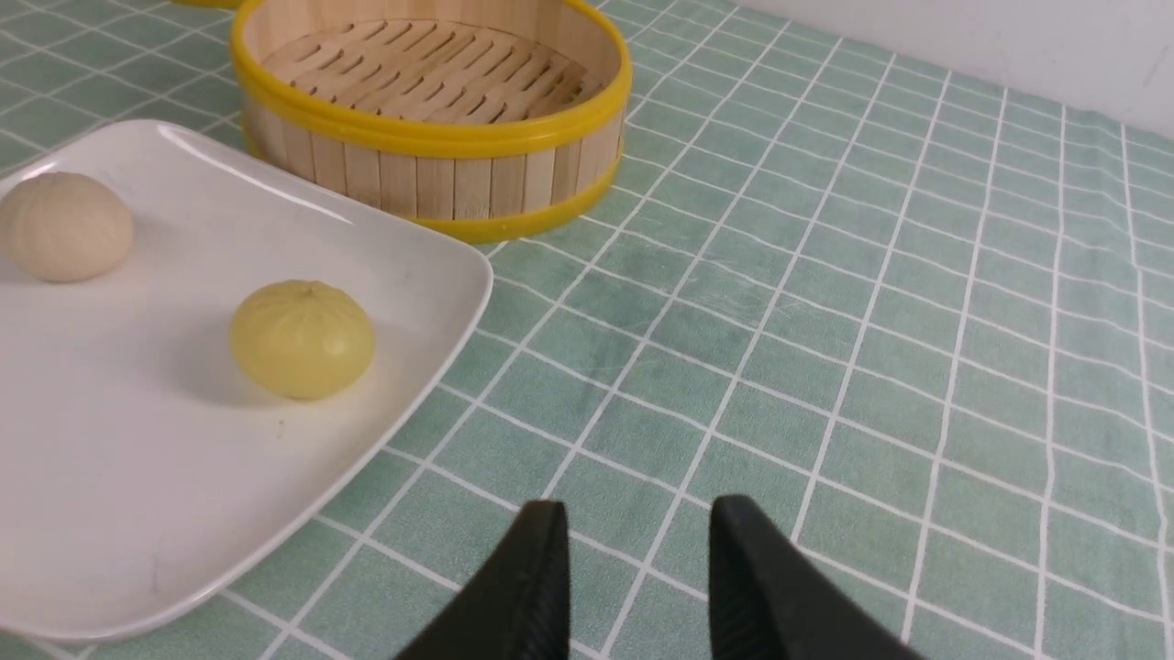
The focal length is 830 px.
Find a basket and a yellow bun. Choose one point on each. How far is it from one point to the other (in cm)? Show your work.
Basket: at (432, 170), depth ≈ 41.3 cm
Yellow bun: at (302, 339), depth ≈ 32.4 cm
Gap in the image plane ≈ 9.1 cm
Depth gap = 41.3 − 32.4 = 8.9 cm
Straight-line distance = √(gap in the image plane² + depth gap²) = √(9.1² + 8.9²) = 12.7 cm
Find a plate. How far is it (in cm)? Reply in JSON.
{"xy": [111, 512], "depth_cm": 29.8}
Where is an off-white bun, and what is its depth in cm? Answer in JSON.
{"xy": [63, 227], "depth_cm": 35.8}
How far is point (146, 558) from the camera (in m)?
0.288
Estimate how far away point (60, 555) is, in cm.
28.4
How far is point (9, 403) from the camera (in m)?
0.326
